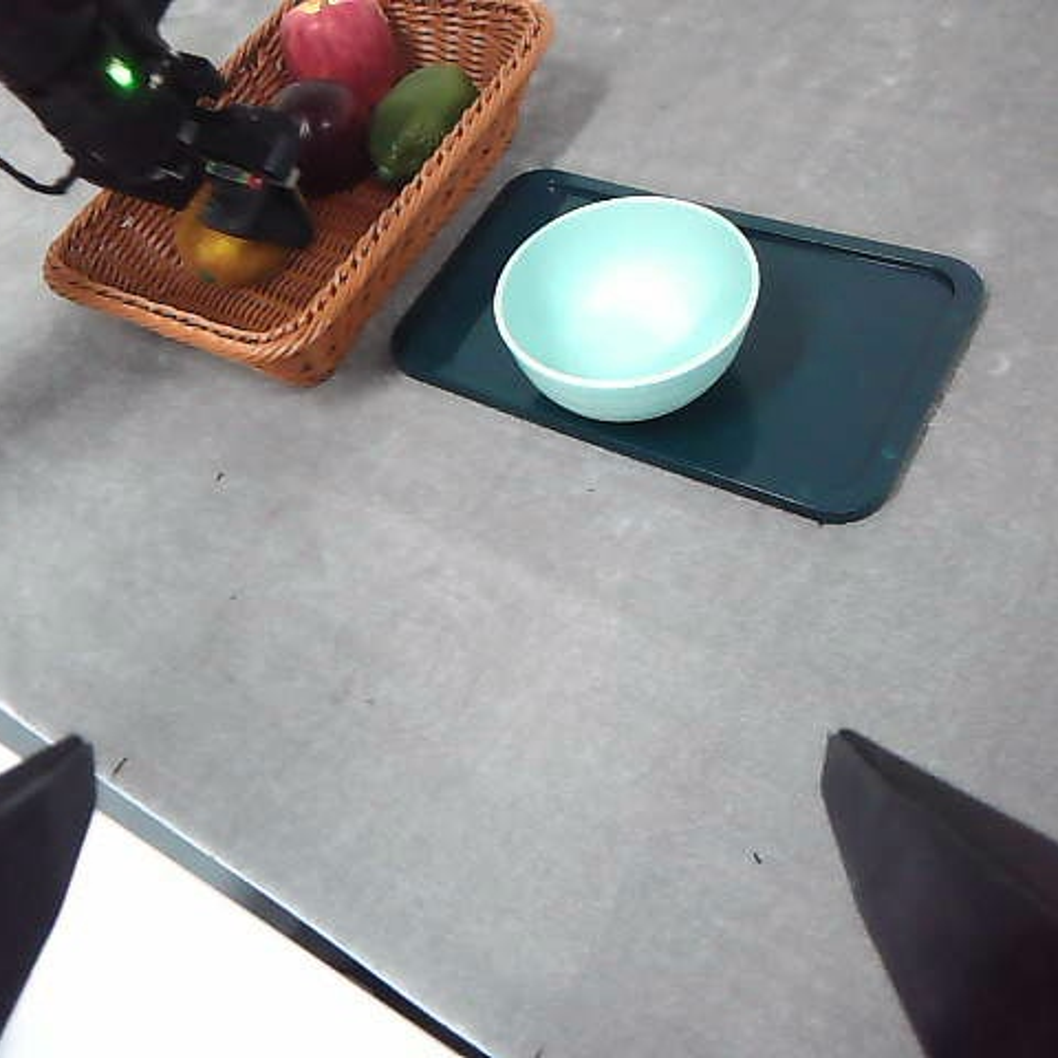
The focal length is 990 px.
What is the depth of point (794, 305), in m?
0.50
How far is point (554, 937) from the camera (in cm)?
36.9
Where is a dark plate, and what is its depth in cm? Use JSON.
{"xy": [838, 417], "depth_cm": 45.8}
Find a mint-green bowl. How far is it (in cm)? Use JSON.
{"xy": [627, 303], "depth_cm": 50.7}
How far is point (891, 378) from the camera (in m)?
0.46
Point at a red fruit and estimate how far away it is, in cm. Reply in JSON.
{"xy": [333, 42], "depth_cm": 59.1}
